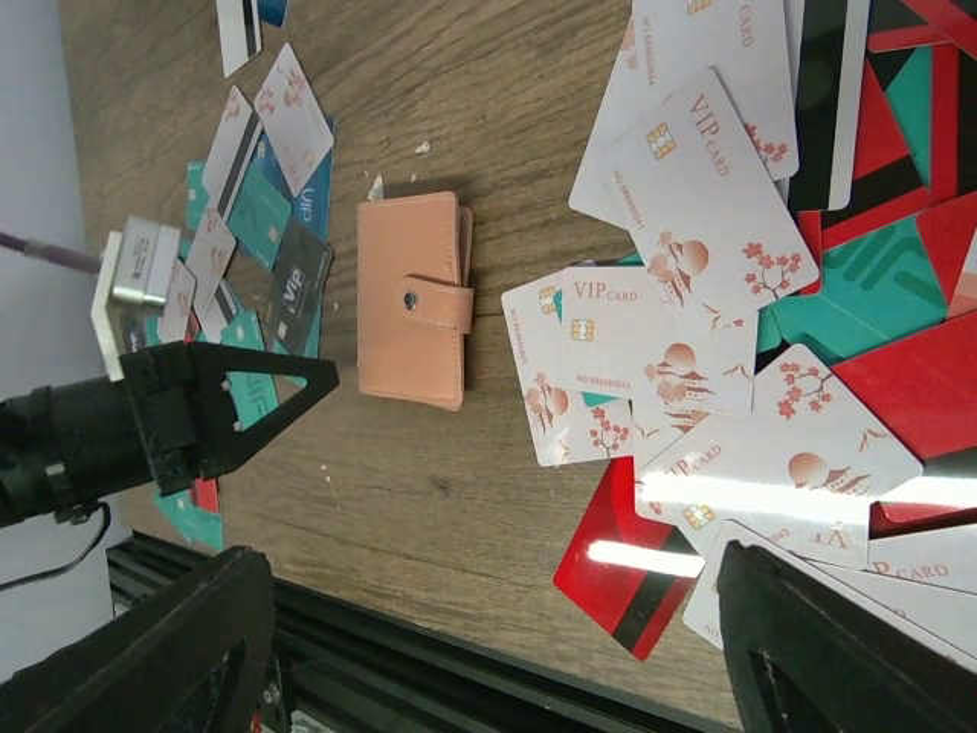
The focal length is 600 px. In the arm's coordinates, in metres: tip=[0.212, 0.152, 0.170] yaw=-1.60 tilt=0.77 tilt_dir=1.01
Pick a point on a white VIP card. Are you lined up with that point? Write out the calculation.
White VIP card: at (799, 469)
Where the gripper would land, going straight down: (771, 438)
Error right in the image ≈ 0.009 m
Error up in the image ≈ -0.010 m
Image right, in the arm's axes = (cos(yaw), sin(yaw)) = (cos(-1.60), sin(-1.60)) = (-0.029, -1.000)
Image up, in the arm's axes = (-sin(yaw), cos(yaw)) = (1.000, -0.029)
Move = error right · image right + error up · image up = 0.009 · (-0.029, -1.000) + (-0.010) · (1.000, -0.029) = (-0.010, -0.009) m
New position = tip + move = (0.212, 0.152) + (-0.010, -0.009) = (0.202, 0.143) m
Distance to move = √((-0.010)² + (-0.009)²) = 0.013 m
Lined up (within 0.02 m)? 0.013 < 0.02, so yes
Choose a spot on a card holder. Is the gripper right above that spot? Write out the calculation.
Card holder: at (415, 298)
Where the gripper would land, going straight down: (771, 438)
Error right in the image ≈ -0.166 m
Error up in the image ≈ 0.052 m
Image right, in the arm's axes = (cos(yaw), sin(yaw)) = (cos(-1.60), sin(-1.60)) = (-0.029, -1.000)
Image up, in the arm's axes = (-sin(yaw), cos(yaw)) = (1.000, -0.029)
Move = error right · image right + error up · image up = -0.166 · (-0.029, -1.000) + 0.052 · (1.000, -0.029) = (0.057, 0.164) m
New position = tip + move = (0.212, 0.152) + (0.057, 0.164) = (0.269, 0.316) m
Distance to move = √(0.057² + 0.164²) = 0.174 m
Lined up (within 0.02 m)? 0.174 ≥ 0.02, so no
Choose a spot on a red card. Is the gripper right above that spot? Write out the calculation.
Red card: at (632, 602)
Where the gripper would land, going straight down: (771, 438)
Error right in the image ≈ -0.057 m
Error up in the image ≈ -0.082 m
Image right, in the arm's axes = (cos(yaw), sin(yaw)) = (cos(-1.60), sin(-1.60)) = (-0.029, -1.000)
Image up, in the arm's axes = (-sin(yaw), cos(yaw)) = (1.000, -0.029)
Move = error right · image right + error up · image up = -0.057 · (-0.029, -1.000) + (-0.082) · (1.000, -0.029) = (-0.080, 0.059) m
New position = tip + move = (0.212, 0.152) + (-0.080, 0.059) = (0.132, 0.211) m
Distance to move = √((-0.080)² + 0.059²) = 0.099 m
Lined up (within 0.02 m)? 0.099 ≥ 0.02, so no
